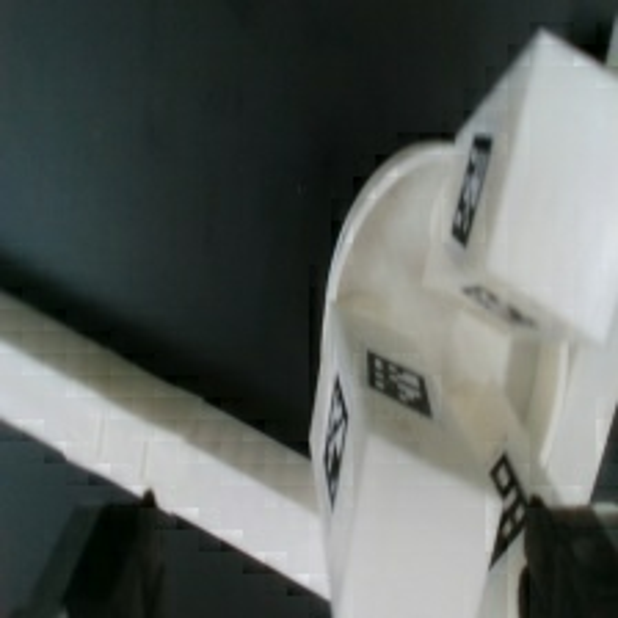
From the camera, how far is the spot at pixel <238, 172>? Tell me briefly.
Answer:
Around 20.8 cm.
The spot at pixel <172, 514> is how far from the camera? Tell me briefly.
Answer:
Estimated at 23.0 cm.
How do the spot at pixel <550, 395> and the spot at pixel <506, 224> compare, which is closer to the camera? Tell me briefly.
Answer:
The spot at pixel <506, 224> is closer to the camera.
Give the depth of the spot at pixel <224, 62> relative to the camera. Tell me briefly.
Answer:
About 20.2 cm from the camera.
